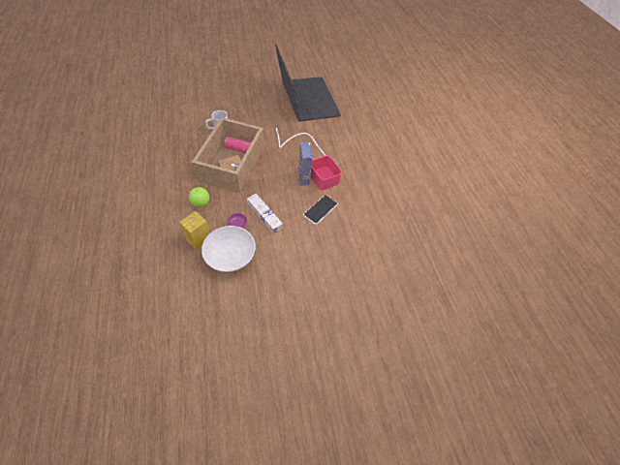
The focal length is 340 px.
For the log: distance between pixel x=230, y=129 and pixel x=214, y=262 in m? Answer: 0.67
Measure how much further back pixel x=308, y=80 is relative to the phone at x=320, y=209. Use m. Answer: 0.49
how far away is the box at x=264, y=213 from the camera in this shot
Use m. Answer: 1.39
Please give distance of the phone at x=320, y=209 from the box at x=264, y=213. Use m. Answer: 0.24
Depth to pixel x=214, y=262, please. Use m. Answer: 1.28
